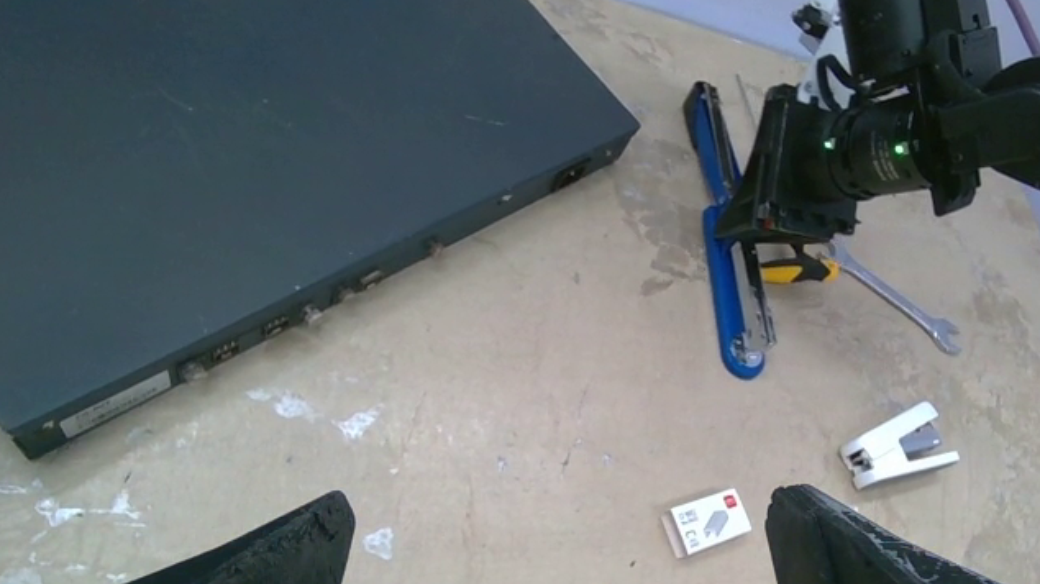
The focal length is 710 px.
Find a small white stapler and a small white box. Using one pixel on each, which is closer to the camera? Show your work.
Small white stapler: at (886, 456), depth ≈ 53.3 cm
Small white box: at (707, 522), depth ≈ 45.5 cm
Comparison: 45.5 < 53.3
Answer: small white box
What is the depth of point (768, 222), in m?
0.49
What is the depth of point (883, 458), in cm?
53.2
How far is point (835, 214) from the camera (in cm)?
49.6
